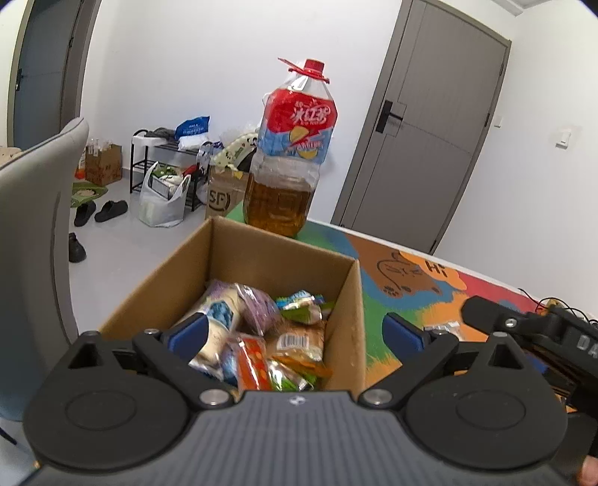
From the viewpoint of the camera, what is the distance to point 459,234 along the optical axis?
1.69 m

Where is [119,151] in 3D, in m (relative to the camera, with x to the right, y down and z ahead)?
(-1.505, -0.836, 1.919)

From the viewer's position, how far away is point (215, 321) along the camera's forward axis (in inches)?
8.20

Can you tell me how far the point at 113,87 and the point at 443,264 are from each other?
8.512ft

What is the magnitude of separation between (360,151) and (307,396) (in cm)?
187.8

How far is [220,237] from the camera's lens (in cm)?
27.2

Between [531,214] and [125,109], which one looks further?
[125,109]

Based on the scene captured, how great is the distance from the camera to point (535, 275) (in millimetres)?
907

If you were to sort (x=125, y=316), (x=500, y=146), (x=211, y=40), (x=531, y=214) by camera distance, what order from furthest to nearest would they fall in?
(x=211, y=40) → (x=500, y=146) → (x=531, y=214) → (x=125, y=316)

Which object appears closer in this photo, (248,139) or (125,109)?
(248,139)

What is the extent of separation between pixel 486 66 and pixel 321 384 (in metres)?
2.19

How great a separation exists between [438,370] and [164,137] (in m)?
2.12

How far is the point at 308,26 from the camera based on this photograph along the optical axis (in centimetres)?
137.4

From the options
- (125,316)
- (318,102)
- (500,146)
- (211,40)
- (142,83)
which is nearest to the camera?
(125,316)

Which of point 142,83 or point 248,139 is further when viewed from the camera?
point 142,83

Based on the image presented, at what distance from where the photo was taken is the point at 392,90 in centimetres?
151.6

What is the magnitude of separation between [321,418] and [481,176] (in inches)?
78.90

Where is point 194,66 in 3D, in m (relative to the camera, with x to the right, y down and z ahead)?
(-0.727, -1.308, 1.575)

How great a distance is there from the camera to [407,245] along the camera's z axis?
202.8 cm

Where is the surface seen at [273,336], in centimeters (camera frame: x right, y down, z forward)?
(-2.0, 7.5, 23.4)

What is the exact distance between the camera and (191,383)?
0.06m

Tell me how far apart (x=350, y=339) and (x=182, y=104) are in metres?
2.10

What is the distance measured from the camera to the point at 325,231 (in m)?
0.53
